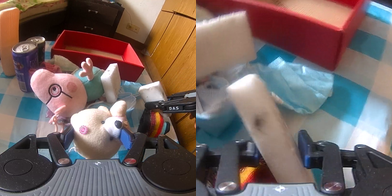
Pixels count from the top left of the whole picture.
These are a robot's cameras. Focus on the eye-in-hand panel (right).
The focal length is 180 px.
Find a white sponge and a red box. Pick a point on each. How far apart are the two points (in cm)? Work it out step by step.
White sponge: pixel (263, 117), depth ≈ 10.1 cm
Red box: pixel (302, 20), depth ≈ 18.7 cm
Offset across the image ≈ 9.9 cm
Depth offset = 18.7 − 10.1 = 8.6 cm
Straight-line distance = √(offset across the image² + depth offset²) = √(9.9² + 8.6²) = 13.1 cm
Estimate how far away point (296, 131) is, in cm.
18.8
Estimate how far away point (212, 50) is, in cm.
17.8
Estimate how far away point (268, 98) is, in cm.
10.4
